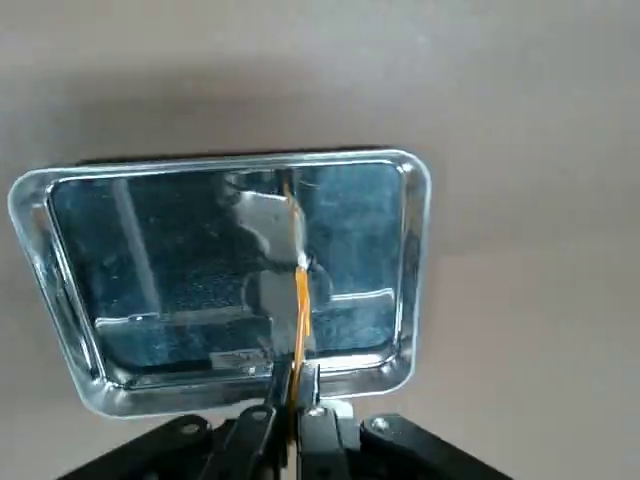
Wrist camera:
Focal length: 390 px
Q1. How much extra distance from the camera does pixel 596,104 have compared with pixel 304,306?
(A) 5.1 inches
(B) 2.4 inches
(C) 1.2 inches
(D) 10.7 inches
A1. B

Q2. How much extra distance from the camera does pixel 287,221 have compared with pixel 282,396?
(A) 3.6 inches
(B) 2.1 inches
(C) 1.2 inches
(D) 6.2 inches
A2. D

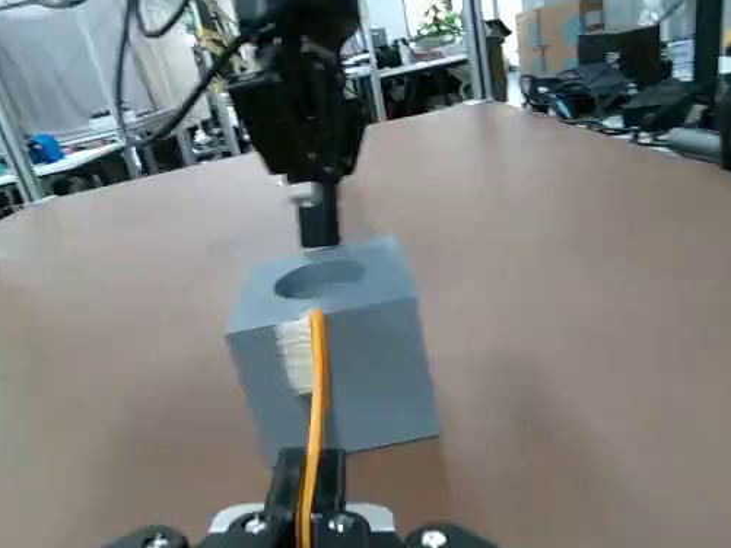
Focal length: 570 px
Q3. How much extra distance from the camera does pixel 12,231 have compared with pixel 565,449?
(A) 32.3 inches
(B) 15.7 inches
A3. A

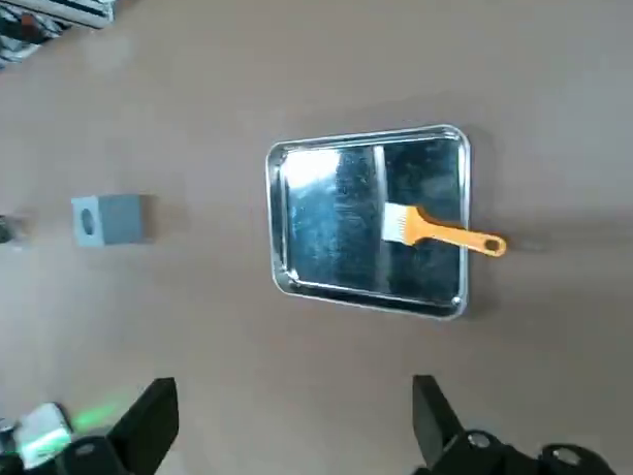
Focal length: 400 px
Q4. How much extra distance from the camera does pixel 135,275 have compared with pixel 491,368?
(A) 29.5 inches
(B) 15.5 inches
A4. B

